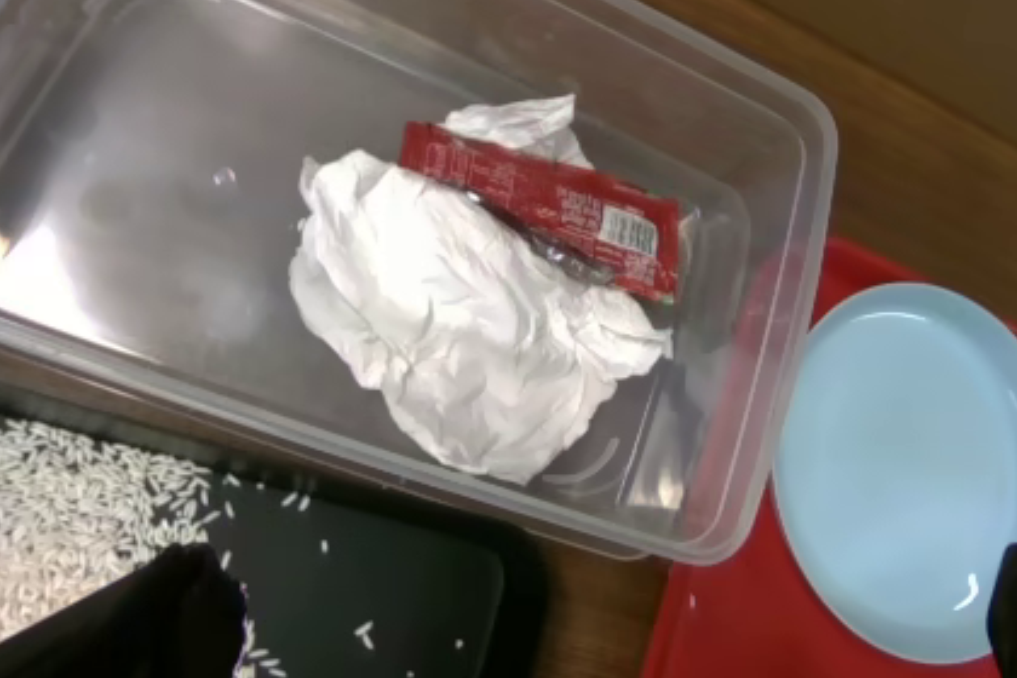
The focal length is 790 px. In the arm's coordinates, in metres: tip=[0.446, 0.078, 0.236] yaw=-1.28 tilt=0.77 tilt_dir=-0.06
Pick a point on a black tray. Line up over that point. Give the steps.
Black tray: at (429, 570)
Spot straight below the gripper: (418, 533)
Offset right in the image ≈ 0.005 m
Offset up in the image ≈ -0.014 m
Image right, in the arm's axes = (cos(yaw), sin(yaw)) = (cos(-1.28), sin(-1.28)) = (0.287, -0.958)
Image up, in the arm's axes = (-sin(yaw), cos(yaw)) = (0.958, 0.287)
Move = offset right × image right + offset up × image up = 0.005 × (0.287, -0.958) + (-0.014) × (0.958, 0.287) = (-0.012, -0.009) m
Target = tip + move = (0.446, 0.078) + (-0.012, -0.009) = (0.434, 0.069) m
Length of the move = √((-0.012)² + (-0.009)²) = 0.015 m
Lined up before the move (within 0.02 m)? 0.015 < 0.02, so yes
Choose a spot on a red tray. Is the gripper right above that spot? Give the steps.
Red tray: at (756, 671)
Spot straight below the gripper: (418, 533)
Offset right in the image ≈ 0.153 m
Offset up in the image ≈ -0.059 m
Image right, in the arm's axes = (cos(yaw), sin(yaw)) = (cos(-1.28), sin(-1.28)) = (0.287, -0.958)
Image up, in the arm's axes = (-sin(yaw), cos(yaw)) = (0.958, 0.287)
Move = offset right × image right + offset up × image up = 0.153 × (0.287, -0.958) + (-0.059) × (0.958, 0.287) = (-0.013, -0.164) m
Target = tip + move = (0.446, 0.078) + (-0.013, -0.164) = (0.433, -0.086) m
Length of the move = √((-0.013)² + (-0.164)²) = 0.165 m
Lined up (within 0.02 m)? 0.165 ≥ 0.02, so no
